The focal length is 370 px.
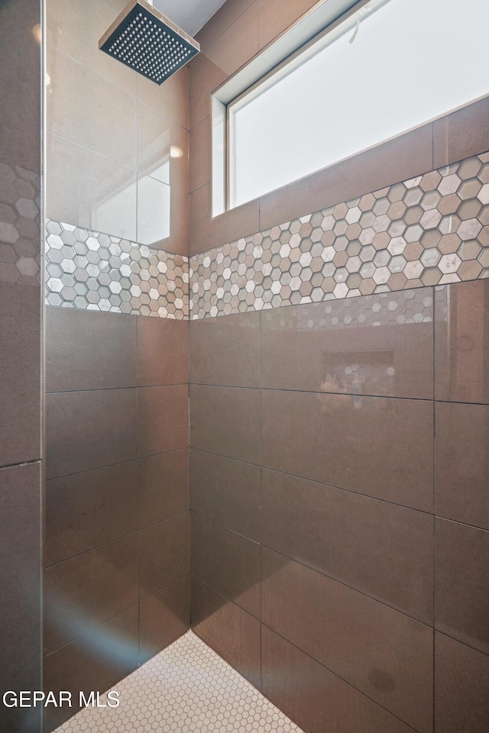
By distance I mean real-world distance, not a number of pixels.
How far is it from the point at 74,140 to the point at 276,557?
5.64 feet

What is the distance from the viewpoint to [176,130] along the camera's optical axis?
1706 millimetres

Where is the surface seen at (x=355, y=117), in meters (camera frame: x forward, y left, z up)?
(1.23, -0.37, 0.83)

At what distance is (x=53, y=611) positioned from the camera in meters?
1.29

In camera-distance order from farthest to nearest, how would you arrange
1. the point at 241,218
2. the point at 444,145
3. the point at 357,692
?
the point at 241,218
the point at 357,692
the point at 444,145

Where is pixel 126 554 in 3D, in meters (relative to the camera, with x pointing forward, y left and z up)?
(1.52, 0.49, -0.77)

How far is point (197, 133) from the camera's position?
1706 millimetres

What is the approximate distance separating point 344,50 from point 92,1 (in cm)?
96

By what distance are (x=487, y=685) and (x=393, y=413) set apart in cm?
70

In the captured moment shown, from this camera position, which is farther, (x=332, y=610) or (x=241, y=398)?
(x=241, y=398)

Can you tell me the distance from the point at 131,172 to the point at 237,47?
679 millimetres

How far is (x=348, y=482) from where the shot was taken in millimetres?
1176

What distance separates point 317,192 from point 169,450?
4.00 feet

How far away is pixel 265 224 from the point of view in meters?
1.41

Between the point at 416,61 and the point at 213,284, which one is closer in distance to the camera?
the point at 416,61

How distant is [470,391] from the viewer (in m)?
0.94

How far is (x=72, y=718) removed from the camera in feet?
4.41

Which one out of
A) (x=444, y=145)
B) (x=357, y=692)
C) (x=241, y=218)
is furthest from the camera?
(x=241, y=218)

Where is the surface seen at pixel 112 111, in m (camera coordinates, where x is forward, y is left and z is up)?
(1.46, 0.52, 1.00)

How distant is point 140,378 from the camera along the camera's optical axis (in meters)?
1.56

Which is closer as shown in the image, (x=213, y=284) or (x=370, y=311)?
(x=370, y=311)

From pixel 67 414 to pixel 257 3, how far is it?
1.75 m

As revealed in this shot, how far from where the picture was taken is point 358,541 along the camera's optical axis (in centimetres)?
116
